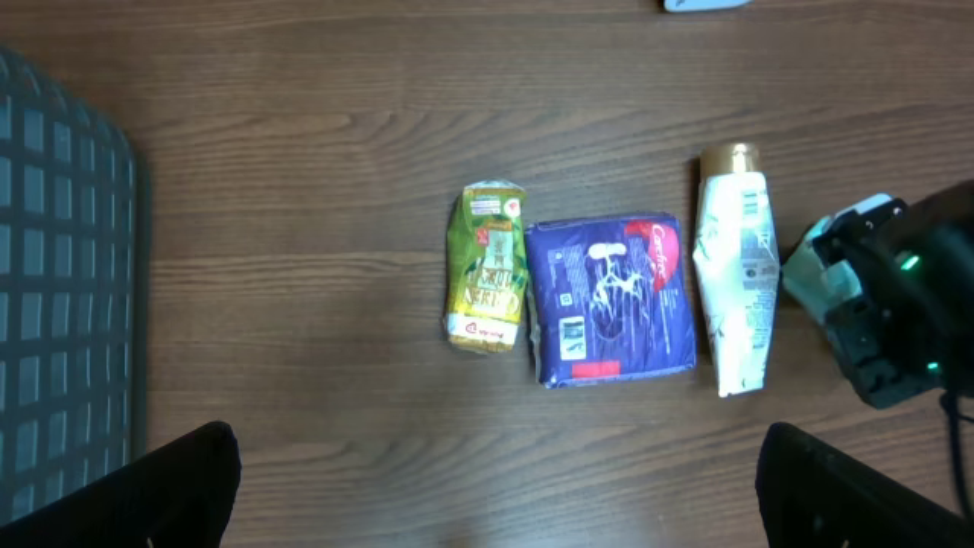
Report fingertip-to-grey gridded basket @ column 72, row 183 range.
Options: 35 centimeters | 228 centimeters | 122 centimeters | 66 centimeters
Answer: 35 centimeters
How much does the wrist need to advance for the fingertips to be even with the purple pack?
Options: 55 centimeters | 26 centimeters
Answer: 26 centimeters
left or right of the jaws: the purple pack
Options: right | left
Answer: right
